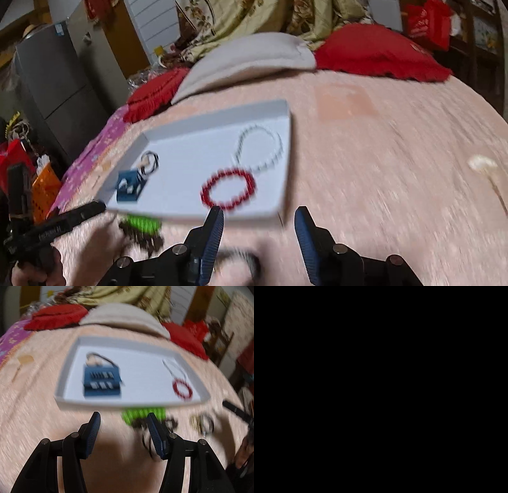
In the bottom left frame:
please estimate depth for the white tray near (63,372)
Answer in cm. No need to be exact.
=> 16 cm
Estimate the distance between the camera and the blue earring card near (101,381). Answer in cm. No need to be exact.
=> 17 cm
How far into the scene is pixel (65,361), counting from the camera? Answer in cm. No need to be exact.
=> 16 cm
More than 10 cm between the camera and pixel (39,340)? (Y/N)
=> Y
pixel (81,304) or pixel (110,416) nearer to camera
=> Pixel (110,416)
